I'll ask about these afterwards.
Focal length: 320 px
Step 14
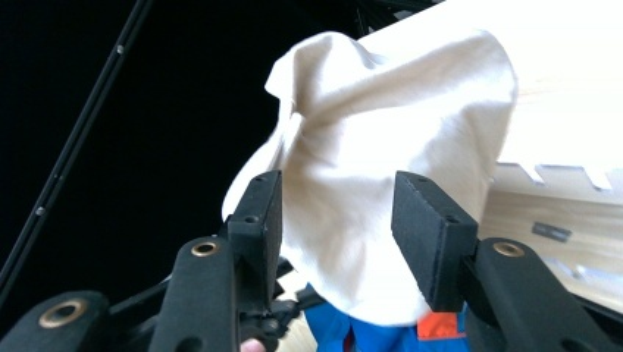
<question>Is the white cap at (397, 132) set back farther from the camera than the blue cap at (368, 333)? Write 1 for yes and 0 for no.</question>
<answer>0</answer>
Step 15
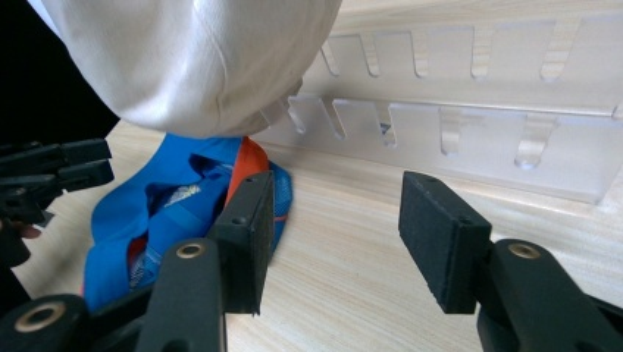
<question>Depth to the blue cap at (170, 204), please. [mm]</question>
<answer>271 millimetres from the camera.</answer>
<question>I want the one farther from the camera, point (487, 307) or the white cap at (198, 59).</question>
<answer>Probably the white cap at (198, 59).</answer>
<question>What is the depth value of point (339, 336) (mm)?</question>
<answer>Looks like 193 millimetres.</answer>
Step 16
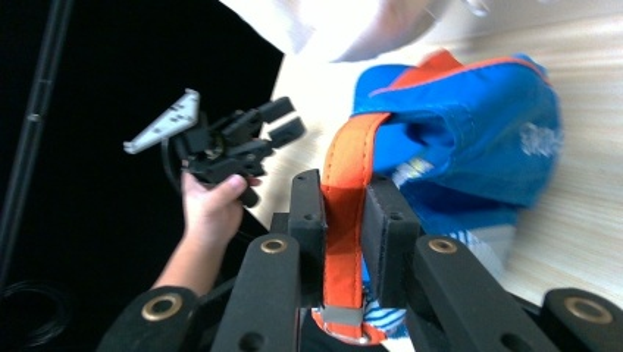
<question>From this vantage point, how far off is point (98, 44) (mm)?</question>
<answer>I'd estimate 980 millimetres.</answer>
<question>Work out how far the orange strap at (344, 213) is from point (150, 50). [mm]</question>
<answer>Roughly 1183 millimetres in a straight line.</answer>
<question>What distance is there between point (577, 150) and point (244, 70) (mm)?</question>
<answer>roughly 1203 millimetres</answer>
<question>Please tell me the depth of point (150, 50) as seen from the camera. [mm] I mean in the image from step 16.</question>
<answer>Close to 1060 millimetres.</answer>
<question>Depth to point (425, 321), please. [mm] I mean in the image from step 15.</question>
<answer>It's about 178 millimetres away.</answer>
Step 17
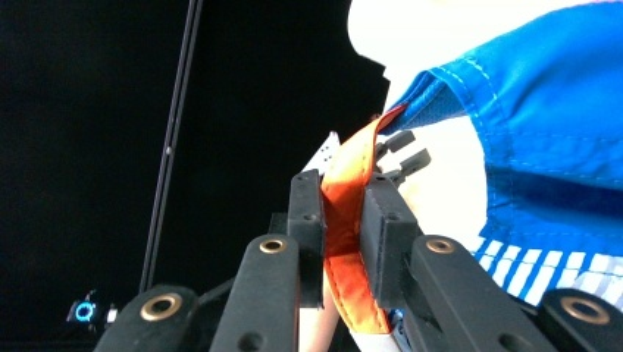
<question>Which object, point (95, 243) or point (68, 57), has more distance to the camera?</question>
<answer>Farther: point (95, 243)</answer>
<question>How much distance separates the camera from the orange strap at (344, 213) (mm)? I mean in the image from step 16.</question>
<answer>The camera is 104 millimetres from the orange strap at (344, 213).</answer>
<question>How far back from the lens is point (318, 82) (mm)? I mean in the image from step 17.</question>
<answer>About 1308 millimetres.</answer>
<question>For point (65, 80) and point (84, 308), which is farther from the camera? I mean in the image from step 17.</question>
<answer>Point (84, 308) is more distant.</answer>
